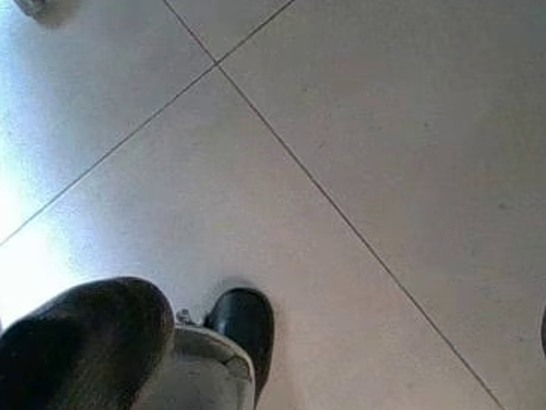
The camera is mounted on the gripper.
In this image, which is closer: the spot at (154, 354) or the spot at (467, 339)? the spot at (154, 354)
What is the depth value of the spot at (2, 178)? about 0.663 metres
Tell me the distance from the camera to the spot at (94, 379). about 0.075 metres
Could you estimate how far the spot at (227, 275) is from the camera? about 0.637 metres
